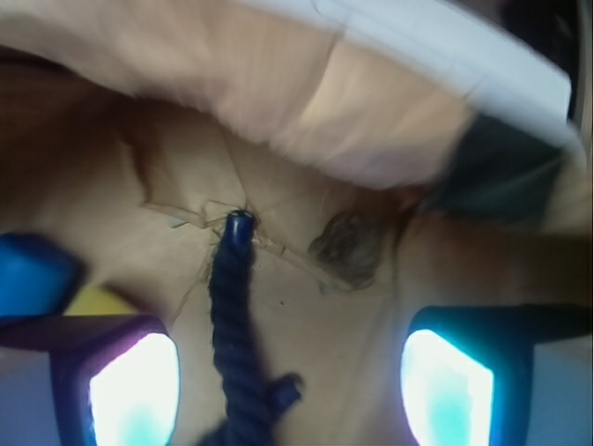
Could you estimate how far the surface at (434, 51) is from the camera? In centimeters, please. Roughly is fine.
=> 16 cm
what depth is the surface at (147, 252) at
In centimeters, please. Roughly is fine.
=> 14 cm
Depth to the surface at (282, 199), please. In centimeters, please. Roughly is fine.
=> 15 cm
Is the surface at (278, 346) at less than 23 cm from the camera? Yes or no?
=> yes
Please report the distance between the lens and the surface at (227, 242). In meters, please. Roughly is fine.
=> 0.14 m
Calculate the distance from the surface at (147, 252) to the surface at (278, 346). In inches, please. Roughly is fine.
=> 3 in
